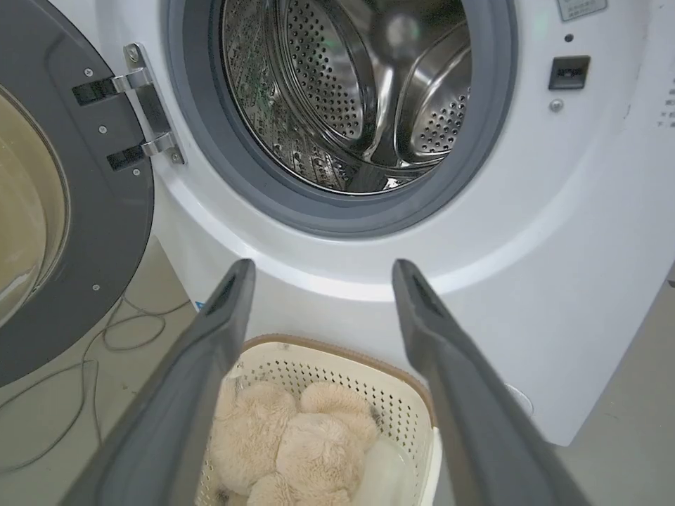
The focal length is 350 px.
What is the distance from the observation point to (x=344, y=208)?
0.411 meters

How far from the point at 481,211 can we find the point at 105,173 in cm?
39.7

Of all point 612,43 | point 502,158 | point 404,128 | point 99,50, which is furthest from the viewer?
point 404,128

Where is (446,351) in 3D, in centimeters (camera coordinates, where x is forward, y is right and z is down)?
(8.1, 2.5, 2.3)

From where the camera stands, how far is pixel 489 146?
28.8cm

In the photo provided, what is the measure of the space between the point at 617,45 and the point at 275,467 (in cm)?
50.6

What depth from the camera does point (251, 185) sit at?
418 mm

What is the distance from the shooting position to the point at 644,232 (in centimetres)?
26.5

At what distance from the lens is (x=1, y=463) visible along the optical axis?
21.57 inches

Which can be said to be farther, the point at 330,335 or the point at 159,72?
the point at 330,335

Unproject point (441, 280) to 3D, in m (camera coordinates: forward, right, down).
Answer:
(0.380, 0.112, 0.029)

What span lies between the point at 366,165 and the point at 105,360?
2.343 feet

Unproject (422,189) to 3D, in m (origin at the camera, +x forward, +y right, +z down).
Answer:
(0.333, 0.080, -0.060)

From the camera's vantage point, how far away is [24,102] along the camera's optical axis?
0.973 ft

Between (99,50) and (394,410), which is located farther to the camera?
(394,410)

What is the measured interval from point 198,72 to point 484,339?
1.427ft

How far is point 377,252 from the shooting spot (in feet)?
1.316

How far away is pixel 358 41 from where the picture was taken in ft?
2.008

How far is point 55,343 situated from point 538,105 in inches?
21.93

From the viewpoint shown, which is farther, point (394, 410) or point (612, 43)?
point (394, 410)

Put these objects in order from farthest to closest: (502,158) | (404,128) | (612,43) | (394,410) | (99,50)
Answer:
1. (404,128)
2. (394,410)
3. (99,50)
4. (502,158)
5. (612,43)

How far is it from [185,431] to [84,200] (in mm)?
399

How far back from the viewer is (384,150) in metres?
0.727
